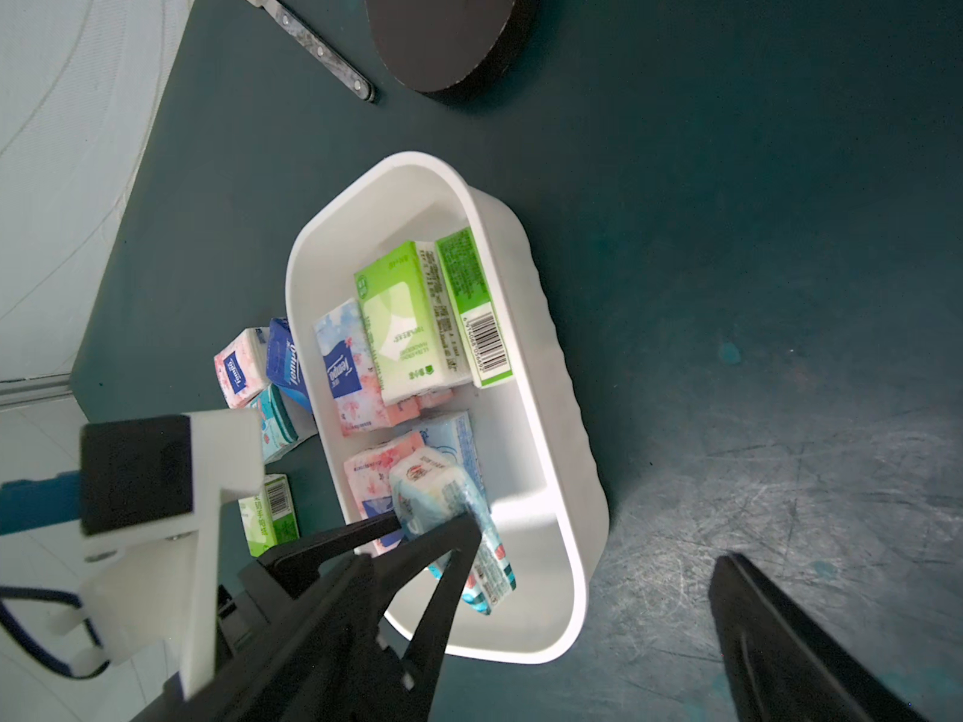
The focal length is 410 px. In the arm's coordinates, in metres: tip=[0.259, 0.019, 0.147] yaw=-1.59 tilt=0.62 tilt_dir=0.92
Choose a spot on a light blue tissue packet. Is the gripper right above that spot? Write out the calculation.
Light blue tissue packet: at (445, 493)
Going straight down, the gripper lands at: (670, 430)
Error right in the picture ≈ -0.095 m
Error up in the picture ≈ -0.028 m
Picture right, in the arm's axes = (cos(yaw), sin(yaw)) = (cos(-1.59), sin(-1.59)) = (-0.019, -1.000)
Picture up, in the arm's axes = (-sin(yaw), cos(yaw)) = (1.000, -0.019)
Move = error right × picture right + error up × picture up = -0.095 × (-0.019, -1.000) + (-0.028) × (1.000, -0.019) = (-0.026, 0.096) m
Goal = tip + move = (0.259, 0.019) + (-0.026, 0.096) = (0.233, 0.115) m
Length of the move = √((-0.026)² + 0.096²) = 0.099 m
Lined up (within 0.02 m)? 0.099 ≥ 0.02, so no
